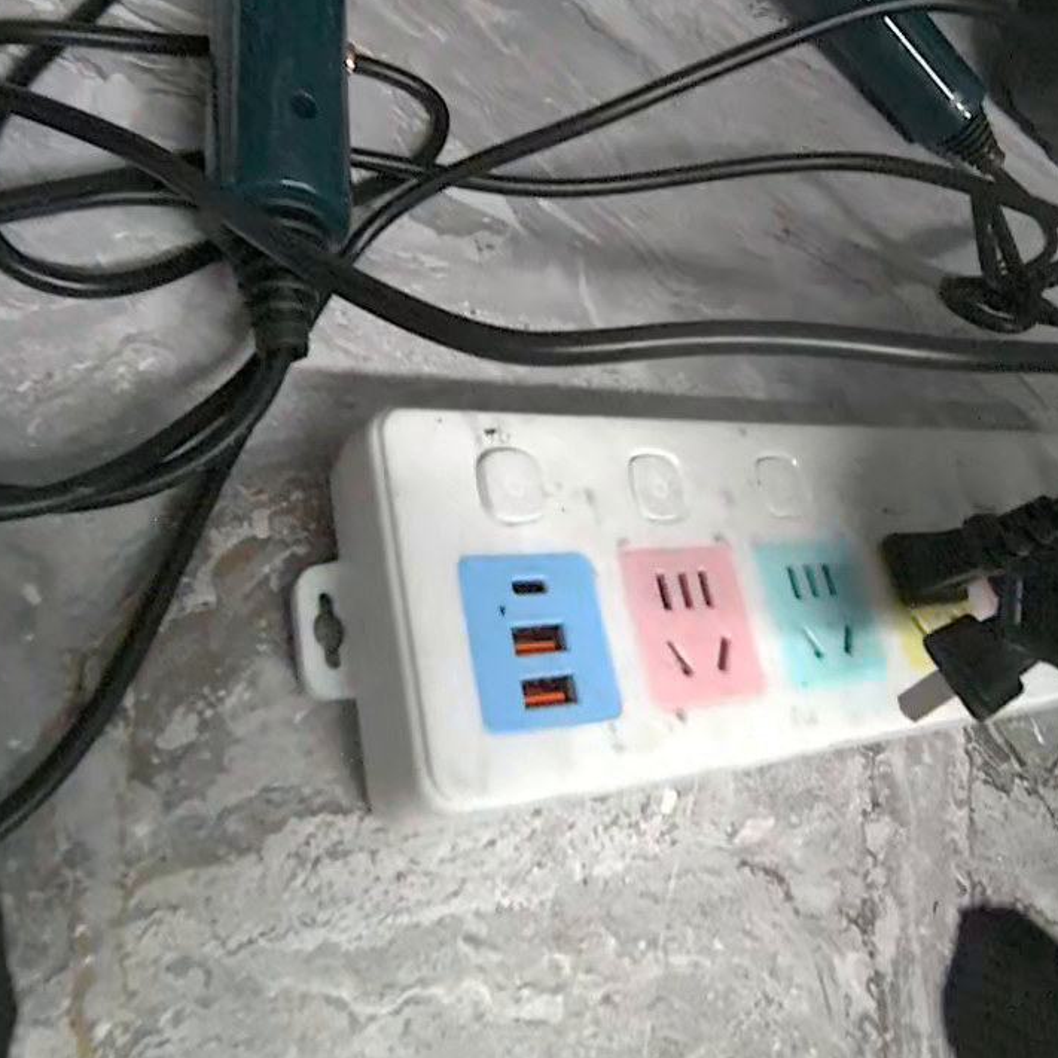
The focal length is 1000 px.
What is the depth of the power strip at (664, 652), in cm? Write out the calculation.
Actual size ~ 8.2 cm
Opposite edges: (659, 782), (674, 419)
Size in pixels = sqrt((674 - 659)**2 + (782 - 419)**2) = 363 px
Depth = focal length * actual size / size in pixels = 1000 * 8.2 / 363 = 22.6 cm
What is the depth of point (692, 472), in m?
0.25
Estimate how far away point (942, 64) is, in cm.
40.0
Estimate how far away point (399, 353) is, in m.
0.26
